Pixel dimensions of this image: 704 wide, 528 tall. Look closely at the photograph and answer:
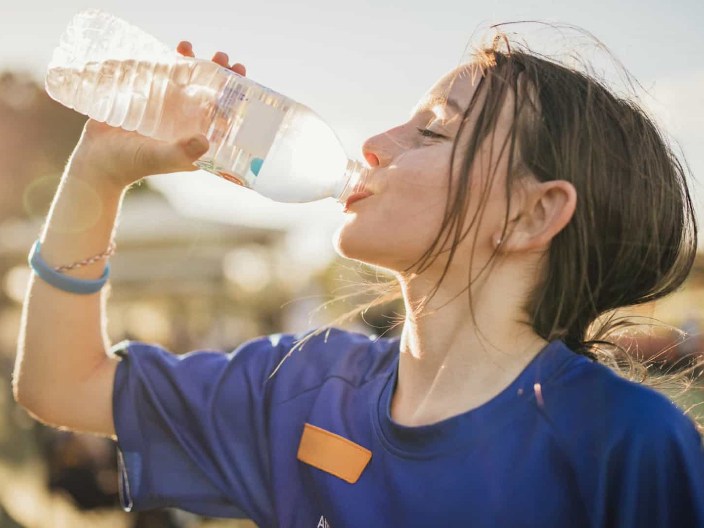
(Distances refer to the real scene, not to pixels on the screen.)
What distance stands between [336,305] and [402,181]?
405cm

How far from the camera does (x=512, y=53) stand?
5.32 ft

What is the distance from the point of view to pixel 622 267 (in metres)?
1.51

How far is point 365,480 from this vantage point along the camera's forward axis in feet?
4.51

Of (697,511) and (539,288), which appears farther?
(539,288)

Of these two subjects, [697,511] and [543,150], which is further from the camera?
[543,150]

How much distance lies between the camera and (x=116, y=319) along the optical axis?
10400 mm

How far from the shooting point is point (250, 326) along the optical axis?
36.2ft

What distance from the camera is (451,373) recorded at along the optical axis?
56.9 inches

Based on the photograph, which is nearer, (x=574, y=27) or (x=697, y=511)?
(x=697, y=511)

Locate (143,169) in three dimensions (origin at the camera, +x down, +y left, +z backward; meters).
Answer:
(-0.24, 0.52, -1.59)

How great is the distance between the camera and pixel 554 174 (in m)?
1.47

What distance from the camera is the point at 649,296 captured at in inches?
65.5

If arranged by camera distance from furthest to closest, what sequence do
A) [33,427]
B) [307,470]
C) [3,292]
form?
[3,292], [33,427], [307,470]

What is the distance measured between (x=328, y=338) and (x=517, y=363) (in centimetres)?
55

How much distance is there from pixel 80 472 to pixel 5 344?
1342 centimetres

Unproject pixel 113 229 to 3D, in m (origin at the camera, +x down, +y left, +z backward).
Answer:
(-0.09, 0.62, -1.63)

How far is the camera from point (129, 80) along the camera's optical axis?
202 cm

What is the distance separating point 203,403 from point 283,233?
27.5ft

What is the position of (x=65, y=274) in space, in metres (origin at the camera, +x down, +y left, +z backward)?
(0.03, 0.71, -1.55)

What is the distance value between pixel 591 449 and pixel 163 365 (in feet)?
3.46

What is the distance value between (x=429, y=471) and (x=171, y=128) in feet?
4.30

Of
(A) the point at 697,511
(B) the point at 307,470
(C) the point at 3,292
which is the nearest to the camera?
(A) the point at 697,511
